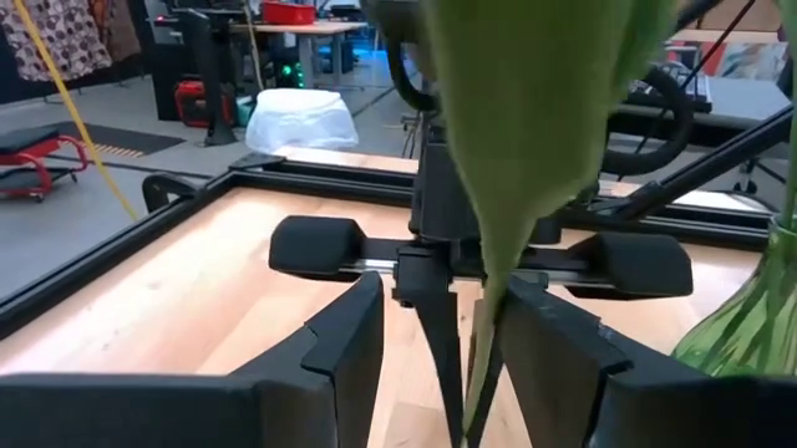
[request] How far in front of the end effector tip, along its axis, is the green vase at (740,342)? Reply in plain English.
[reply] The approach depth from the fingertips to the green vase at (740,342) is about 115 millimetres.
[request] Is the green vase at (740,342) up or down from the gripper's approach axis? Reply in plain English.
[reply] To aim directly at the green vase at (740,342), the end effector must shift, in its own frame, down.
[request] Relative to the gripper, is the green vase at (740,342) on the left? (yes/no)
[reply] no
